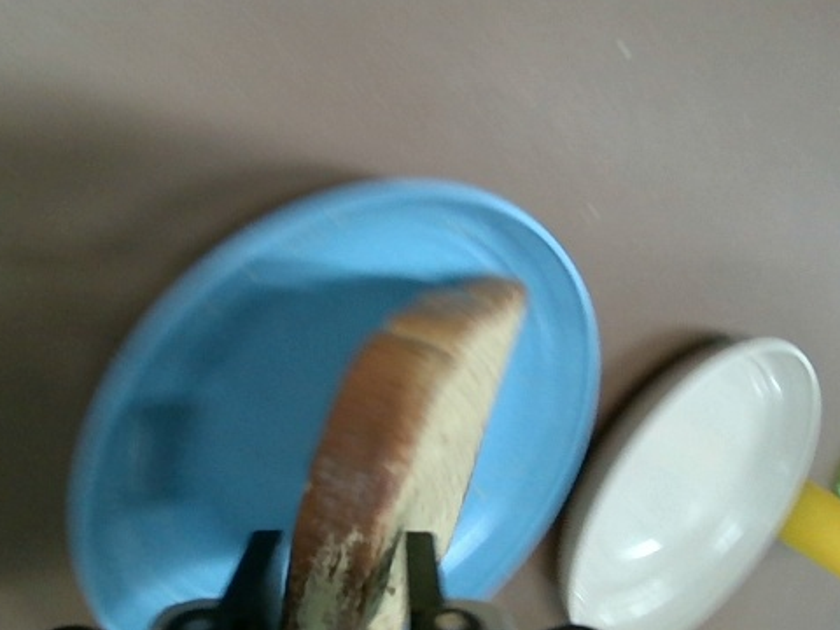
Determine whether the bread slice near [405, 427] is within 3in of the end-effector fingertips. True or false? True
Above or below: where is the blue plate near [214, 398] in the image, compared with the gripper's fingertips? Above
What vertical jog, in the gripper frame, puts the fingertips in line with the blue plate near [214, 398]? 1.2in up
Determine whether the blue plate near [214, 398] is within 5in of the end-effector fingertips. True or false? True
